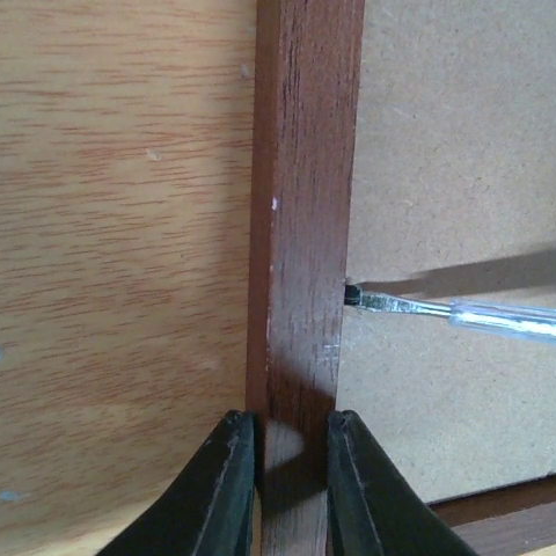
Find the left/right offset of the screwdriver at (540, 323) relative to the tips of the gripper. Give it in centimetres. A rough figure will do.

6 right

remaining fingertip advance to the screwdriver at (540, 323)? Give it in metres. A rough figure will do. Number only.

0.02

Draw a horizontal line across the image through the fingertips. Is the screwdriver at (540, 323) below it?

no

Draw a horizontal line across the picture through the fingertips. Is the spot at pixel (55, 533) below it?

yes

